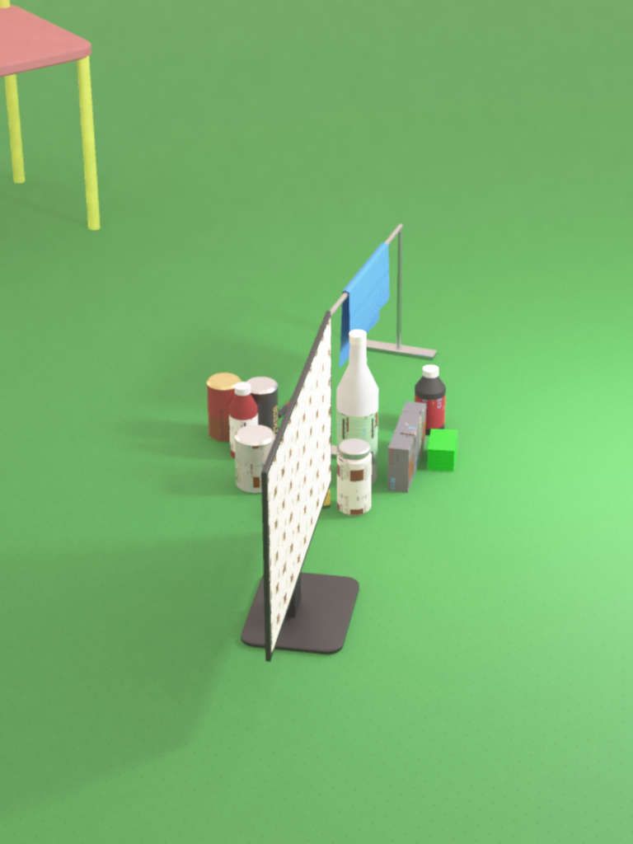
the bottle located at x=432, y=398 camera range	12 ft
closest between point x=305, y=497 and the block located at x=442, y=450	point x=305, y=497
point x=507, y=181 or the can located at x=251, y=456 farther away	point x=507, y=181
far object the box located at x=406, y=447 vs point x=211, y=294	point x=211, y=294
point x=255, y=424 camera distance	12 ft
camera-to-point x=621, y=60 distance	19 ft
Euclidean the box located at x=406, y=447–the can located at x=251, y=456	1 ft
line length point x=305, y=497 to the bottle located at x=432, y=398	2 ft
